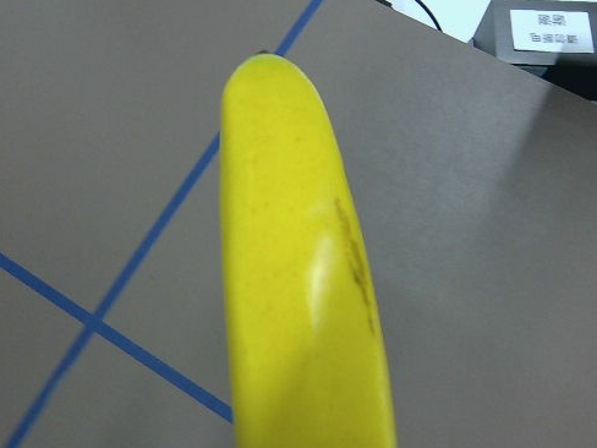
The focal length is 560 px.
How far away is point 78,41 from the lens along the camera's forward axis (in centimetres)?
60.5

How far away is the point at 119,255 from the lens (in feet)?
1.721

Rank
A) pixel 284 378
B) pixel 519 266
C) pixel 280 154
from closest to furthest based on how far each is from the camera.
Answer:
pixel 284 378 → pixel 280 154 → pixel 519 266

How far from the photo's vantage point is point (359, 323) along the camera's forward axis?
13.7cm

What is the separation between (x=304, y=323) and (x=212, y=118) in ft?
1.510

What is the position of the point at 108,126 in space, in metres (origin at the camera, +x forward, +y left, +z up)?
(0.569, 0.196, 0.100)

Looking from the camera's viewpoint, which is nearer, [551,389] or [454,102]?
[551,389]

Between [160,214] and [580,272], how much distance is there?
0.375 m

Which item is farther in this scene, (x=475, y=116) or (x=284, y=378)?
(x=475, y=116)

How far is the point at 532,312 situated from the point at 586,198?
0.381 feet

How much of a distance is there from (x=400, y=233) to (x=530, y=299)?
0.119m

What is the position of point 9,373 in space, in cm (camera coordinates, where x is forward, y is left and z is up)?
(49.6, 25.8, -13.4)

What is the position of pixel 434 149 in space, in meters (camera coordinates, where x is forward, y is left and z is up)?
(0.536, -0.128, 0.070)

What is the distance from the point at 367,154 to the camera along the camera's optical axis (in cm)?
53.9

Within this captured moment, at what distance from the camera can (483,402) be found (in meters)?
0.465

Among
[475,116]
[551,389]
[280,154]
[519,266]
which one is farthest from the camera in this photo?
[475,116]

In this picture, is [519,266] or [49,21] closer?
[519,266]

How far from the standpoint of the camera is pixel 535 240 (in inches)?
19.81

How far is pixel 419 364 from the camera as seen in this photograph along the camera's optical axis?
1.565 feet

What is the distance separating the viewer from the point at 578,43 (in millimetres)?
547

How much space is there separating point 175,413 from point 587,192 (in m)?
0.407

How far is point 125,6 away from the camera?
0.615m

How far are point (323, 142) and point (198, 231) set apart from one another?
0.380 metres
